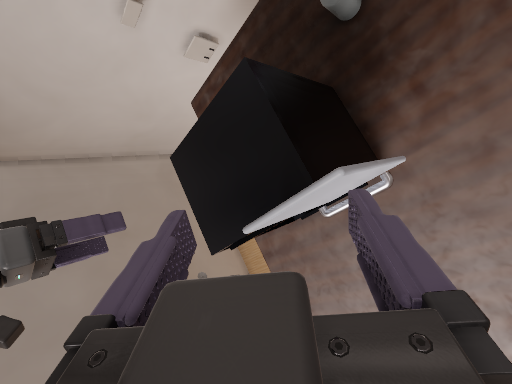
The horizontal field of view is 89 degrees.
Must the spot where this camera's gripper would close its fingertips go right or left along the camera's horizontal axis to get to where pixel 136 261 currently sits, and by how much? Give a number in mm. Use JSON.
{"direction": "left", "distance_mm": 61}

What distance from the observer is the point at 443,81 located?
0.41 meters

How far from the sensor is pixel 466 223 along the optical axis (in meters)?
0.42

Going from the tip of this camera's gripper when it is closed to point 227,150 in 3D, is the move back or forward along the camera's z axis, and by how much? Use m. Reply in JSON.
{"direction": "forward", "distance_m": 0.226}

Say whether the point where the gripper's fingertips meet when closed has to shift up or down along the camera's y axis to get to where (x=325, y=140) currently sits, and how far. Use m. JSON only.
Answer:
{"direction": "up", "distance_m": 0.091}

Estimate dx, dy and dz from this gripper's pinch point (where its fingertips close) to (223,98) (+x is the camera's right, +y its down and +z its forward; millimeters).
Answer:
(-53, -151, 216)

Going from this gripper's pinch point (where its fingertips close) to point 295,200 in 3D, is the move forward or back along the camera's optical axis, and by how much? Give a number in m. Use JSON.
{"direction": "forward", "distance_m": 0.069}

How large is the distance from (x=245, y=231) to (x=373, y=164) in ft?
0.47

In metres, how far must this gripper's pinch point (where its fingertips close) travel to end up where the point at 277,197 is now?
0.18

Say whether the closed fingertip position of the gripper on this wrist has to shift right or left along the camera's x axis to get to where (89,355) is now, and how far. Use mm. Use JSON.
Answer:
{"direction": "left", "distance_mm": 51}

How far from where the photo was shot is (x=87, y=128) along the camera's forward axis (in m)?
1.32

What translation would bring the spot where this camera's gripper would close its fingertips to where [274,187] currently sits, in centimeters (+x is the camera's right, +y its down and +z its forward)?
(1.7, -2.3, 17.9)

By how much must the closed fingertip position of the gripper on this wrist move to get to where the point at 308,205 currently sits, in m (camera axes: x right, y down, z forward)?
(0.054, -0.001, 0.141)

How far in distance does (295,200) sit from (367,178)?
150mm

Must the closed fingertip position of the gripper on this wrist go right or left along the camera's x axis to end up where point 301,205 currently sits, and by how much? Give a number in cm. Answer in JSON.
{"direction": "right", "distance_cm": 3.9}

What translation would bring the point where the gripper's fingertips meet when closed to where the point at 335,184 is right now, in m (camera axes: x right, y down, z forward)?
(0.062, -0.023, 0.068)

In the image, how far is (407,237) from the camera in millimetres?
103

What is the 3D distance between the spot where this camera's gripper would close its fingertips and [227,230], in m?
0.26

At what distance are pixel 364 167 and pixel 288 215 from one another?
0.10 m

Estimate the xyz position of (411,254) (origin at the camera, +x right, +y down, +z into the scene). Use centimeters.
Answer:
(5.6, 2.3, 9.4)
